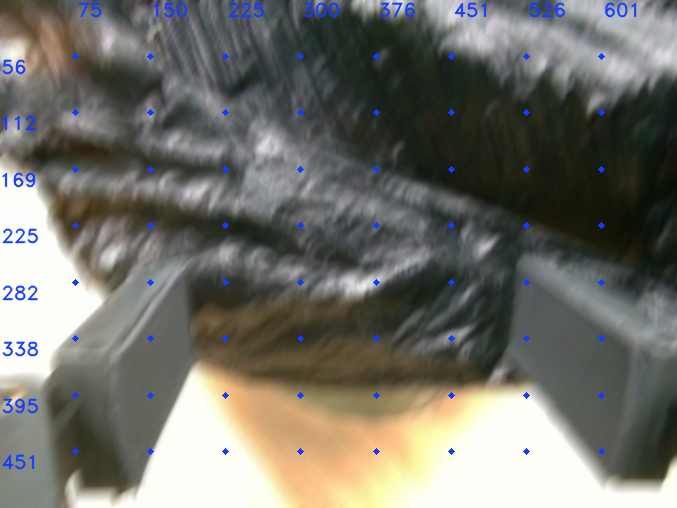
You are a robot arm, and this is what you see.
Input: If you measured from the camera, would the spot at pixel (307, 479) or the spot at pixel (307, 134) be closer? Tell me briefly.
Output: Closer: the spot at pixel (307, 134)
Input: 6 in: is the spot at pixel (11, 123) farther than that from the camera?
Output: no
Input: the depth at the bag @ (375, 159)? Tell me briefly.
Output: Roughly 4.0 in from the viewpoint.
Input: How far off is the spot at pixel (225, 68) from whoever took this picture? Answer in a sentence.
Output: The spot at pixel (225, 68) sits about 4.0 in away.
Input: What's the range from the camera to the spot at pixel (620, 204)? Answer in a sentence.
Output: The camera is 4.1 in from the spot at pixel (620, 204).
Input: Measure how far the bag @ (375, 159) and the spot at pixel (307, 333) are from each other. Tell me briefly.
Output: Looks like 1.6 in.
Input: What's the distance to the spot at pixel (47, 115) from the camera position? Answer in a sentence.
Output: Its depth is about 4.1 in.
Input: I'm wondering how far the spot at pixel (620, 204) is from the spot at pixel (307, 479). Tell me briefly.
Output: Roughly 7.0 in in a straight line.
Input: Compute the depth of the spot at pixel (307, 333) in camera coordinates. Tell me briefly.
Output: About 4.0 in.
